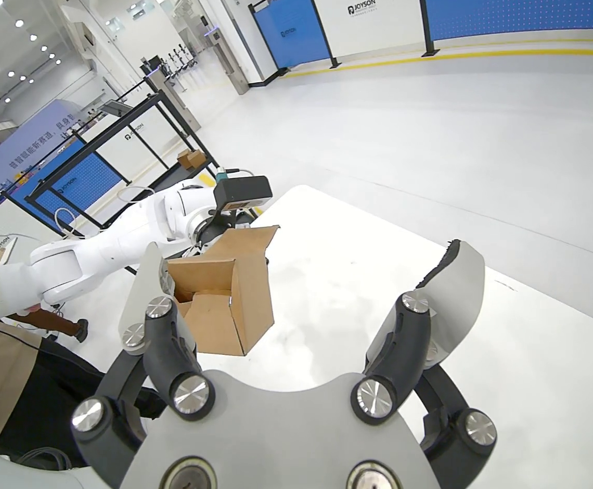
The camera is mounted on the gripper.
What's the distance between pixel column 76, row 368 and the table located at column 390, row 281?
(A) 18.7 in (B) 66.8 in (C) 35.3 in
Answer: (C)
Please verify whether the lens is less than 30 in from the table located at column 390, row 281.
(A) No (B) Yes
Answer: (B)
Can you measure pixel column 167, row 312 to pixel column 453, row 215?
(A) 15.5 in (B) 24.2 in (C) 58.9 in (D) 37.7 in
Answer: (C)
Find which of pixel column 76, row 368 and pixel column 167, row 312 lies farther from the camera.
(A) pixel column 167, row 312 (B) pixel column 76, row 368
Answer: (B)
